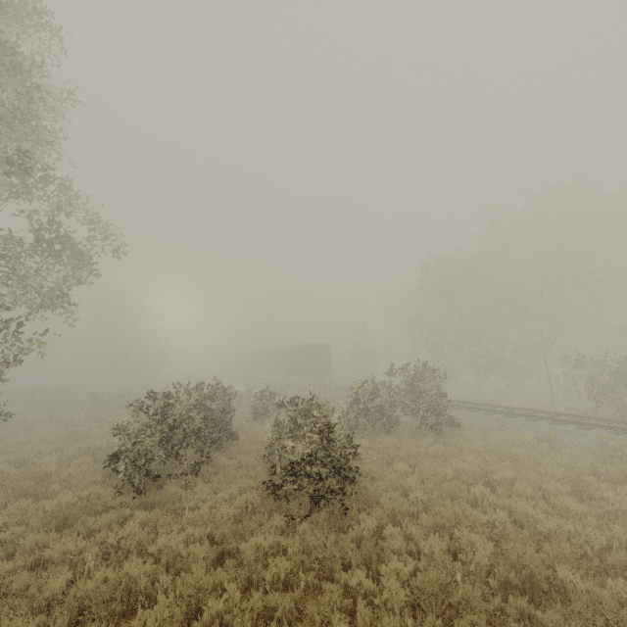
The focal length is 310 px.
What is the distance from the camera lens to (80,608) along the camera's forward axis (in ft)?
16.1

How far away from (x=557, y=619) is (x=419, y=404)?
9.86 meters

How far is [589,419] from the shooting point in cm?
1411

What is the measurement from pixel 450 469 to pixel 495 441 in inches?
147

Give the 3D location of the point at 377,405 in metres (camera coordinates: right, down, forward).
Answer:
(2.91, 4.15, 14.20)

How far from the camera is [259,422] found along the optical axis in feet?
55.5

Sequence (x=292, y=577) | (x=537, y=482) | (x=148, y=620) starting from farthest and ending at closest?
(x=537, y=482), (x=292, y=577), (x=148, y=620)

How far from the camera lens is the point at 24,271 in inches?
424

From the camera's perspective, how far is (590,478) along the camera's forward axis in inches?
344

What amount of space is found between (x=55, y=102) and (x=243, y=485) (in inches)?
521

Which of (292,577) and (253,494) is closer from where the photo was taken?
(292,577)

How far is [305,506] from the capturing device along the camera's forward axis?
8289mm

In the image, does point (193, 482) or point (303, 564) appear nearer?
point (303, 564)

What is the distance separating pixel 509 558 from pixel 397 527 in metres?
2.44

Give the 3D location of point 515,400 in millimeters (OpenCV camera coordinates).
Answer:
(14973, 6417, 23203)

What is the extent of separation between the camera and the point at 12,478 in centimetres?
983

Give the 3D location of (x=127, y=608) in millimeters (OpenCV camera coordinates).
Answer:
(-3003, 4777, 5070)

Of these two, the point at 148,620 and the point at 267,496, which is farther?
the point at 267,496

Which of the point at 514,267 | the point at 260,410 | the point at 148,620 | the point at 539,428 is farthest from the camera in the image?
the point at 514,267

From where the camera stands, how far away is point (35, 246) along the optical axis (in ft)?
34.4
